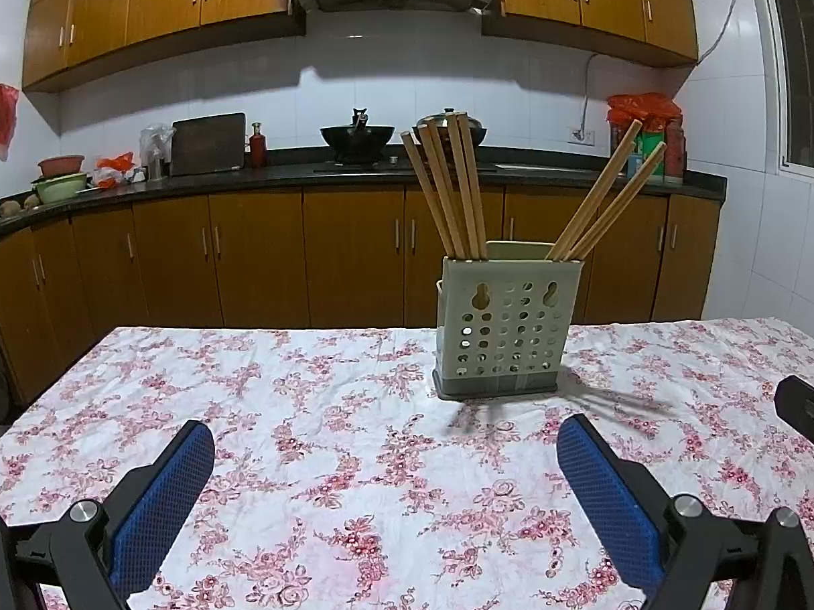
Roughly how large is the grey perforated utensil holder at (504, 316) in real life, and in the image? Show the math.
Actual size ≈ 15.8 cm
Opposite edges: (504, 395), (511, 241)
Size in the image = √((511 − 504)² + (395 − 241)²) = 154 px
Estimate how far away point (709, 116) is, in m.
1.454
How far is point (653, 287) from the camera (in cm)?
163.8
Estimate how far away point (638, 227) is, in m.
1.537
